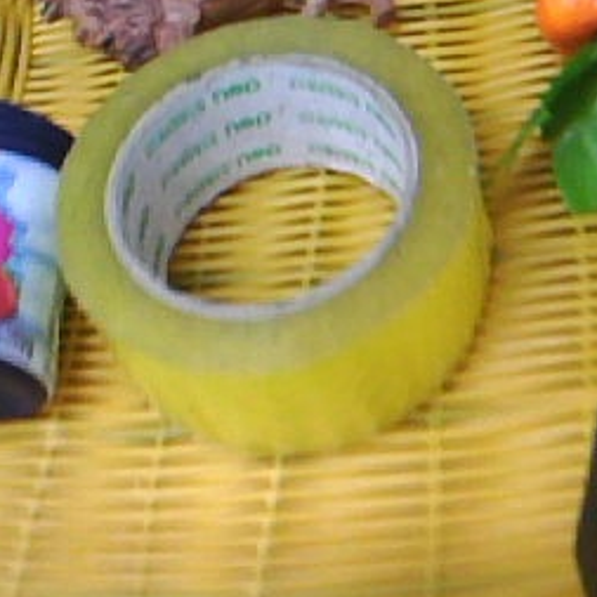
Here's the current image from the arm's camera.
Find the true width of the tape at (310,371). Roughly is fine.
Answer: roughly 0.11 m
